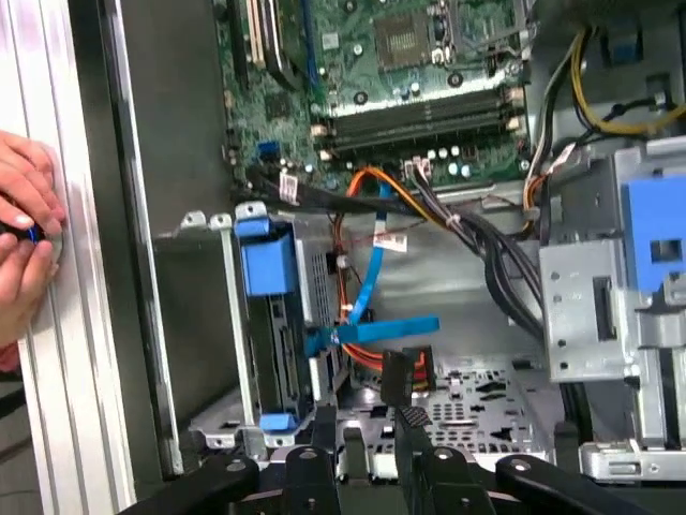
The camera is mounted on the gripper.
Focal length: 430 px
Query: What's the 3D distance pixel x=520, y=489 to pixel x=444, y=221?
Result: Approximately 20.1 centimetres
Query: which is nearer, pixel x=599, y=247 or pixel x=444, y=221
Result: Pixel x=599, y=247
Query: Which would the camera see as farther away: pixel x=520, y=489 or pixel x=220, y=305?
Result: Pixel x=220, y=305
